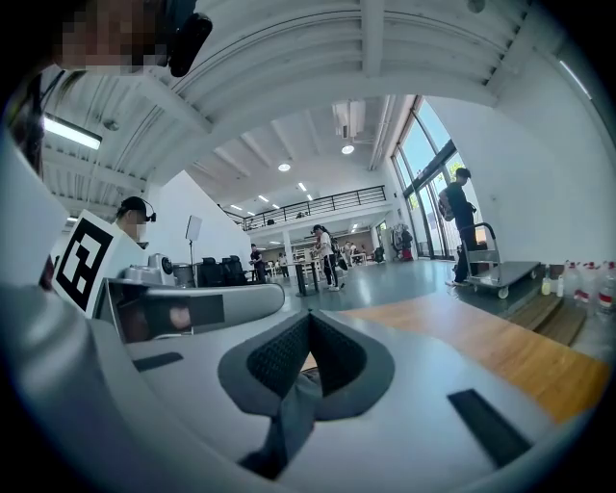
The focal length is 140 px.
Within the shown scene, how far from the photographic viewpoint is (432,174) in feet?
10.175

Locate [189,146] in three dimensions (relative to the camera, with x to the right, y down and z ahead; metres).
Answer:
(-1.600, -1.240, 1.377)

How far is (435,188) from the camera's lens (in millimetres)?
3233

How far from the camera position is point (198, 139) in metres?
1.332

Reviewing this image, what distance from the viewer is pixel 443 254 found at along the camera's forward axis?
3.390m

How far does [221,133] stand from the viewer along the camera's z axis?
132.6cm

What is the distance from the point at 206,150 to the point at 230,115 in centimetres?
58.6

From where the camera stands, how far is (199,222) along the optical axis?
2279 millimetres

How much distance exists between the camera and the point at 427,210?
3861mm

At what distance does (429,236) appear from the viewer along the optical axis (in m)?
4.001

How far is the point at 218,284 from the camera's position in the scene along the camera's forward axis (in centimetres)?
286.0

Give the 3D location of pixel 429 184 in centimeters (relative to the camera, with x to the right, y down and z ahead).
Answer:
(353.6, -168.2, 345.1)

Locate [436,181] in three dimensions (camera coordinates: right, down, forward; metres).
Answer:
(3.475, -1.645, 3.111)
